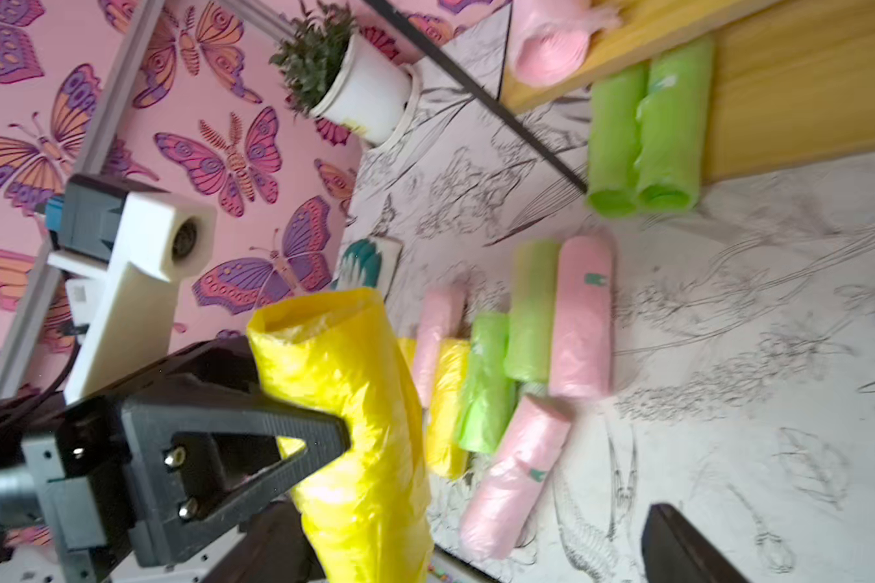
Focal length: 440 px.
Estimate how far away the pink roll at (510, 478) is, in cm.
38.6
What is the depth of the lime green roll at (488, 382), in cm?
44.9
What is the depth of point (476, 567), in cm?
44.8
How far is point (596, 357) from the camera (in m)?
0.37
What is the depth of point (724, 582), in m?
0.07
